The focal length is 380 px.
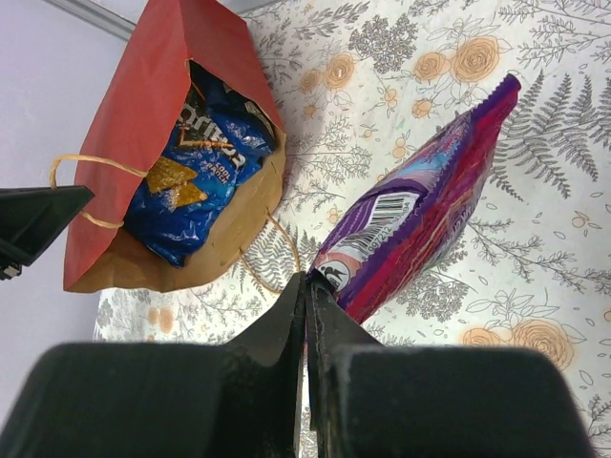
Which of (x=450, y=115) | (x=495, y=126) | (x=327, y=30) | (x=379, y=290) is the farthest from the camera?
(x=327, y=30)

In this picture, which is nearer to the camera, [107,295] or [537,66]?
[537,66]

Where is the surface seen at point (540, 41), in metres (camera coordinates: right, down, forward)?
(0.185, -0.147, 0.290)

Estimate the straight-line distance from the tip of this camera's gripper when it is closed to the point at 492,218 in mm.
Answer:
213

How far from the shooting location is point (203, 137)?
0.471 metres

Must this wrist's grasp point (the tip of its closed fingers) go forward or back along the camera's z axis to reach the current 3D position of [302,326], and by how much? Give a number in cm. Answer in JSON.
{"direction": "back", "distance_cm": 6.1}

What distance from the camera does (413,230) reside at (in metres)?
0.144

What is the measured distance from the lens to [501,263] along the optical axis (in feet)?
0.948

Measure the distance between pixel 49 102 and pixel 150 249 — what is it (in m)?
0.384

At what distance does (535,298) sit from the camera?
27.2cm

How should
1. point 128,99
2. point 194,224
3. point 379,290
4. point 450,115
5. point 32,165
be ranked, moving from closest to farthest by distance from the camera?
point 379,290 → point 450,115 → point 128,99 → point 194,224 → point 32,165

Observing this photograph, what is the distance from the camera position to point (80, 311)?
30.63 inches

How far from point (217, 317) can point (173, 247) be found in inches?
4.56

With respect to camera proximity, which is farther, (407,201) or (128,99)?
(128,99)

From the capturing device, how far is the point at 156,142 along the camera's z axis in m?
0.338

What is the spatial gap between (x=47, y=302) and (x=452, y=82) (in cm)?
80.0

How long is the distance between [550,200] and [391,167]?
0.446 feet

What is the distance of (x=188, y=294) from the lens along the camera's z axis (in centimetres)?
54.3

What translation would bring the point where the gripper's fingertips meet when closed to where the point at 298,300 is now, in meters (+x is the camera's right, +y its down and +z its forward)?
(-0.001, 0.002, -0.041)

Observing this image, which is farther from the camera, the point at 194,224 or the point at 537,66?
the point at 194,224

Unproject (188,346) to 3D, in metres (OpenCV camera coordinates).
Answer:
(-0.011, 0.011, 0.034)

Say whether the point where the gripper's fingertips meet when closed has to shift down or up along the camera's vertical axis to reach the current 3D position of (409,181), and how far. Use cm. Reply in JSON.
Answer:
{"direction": "up", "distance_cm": 3.8}

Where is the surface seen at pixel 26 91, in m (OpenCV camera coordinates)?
(-0.484, -0.239, 0.646)

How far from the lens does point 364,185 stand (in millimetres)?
376

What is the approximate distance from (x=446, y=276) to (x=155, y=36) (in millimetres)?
359

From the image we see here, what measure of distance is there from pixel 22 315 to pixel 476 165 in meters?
0.831

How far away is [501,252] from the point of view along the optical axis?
0.290 metres
